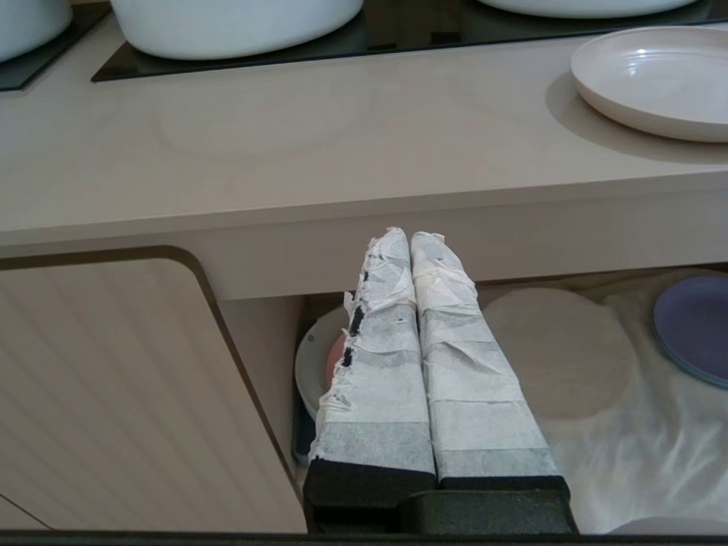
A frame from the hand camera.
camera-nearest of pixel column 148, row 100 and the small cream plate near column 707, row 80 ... small cream plate near column 707, row 80
